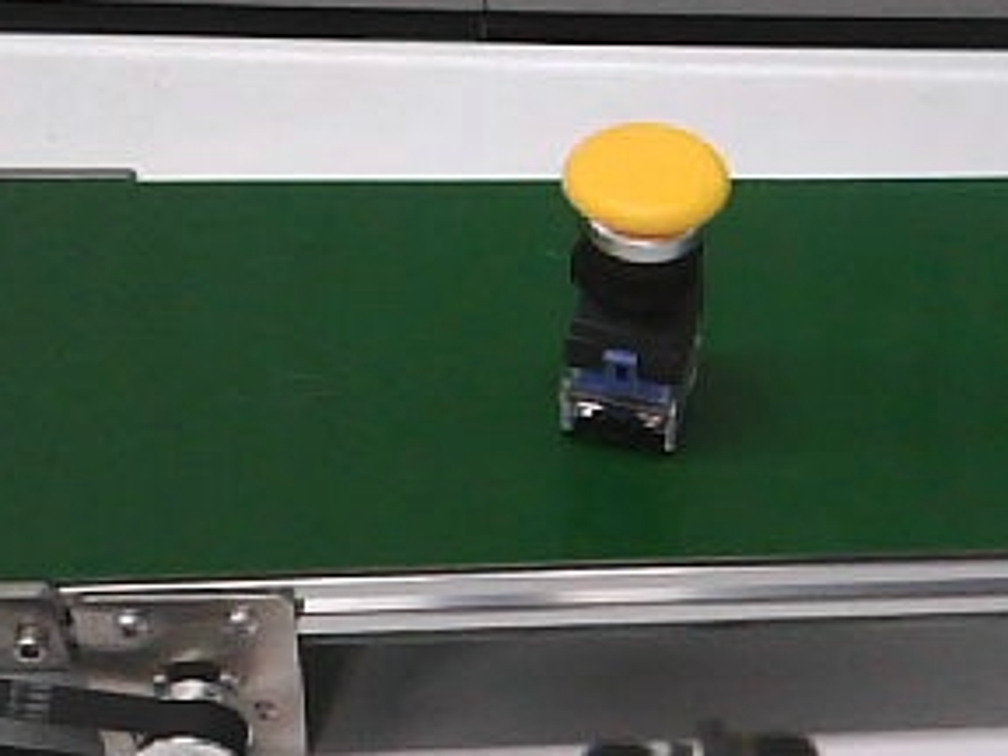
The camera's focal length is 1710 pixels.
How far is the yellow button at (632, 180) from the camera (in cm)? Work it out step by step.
Actual span ≈ 3.7 cm
Opposite edges: (565, 180), (729, 180)
Apparent span = 729 - 565 = 164 px
Distance from the camera = focal length · actual span / apparent span = 1710 · 3.7 / 164 = 38.6 cm
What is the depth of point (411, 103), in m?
0.642
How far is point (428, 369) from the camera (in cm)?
44.5
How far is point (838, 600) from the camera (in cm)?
41.6
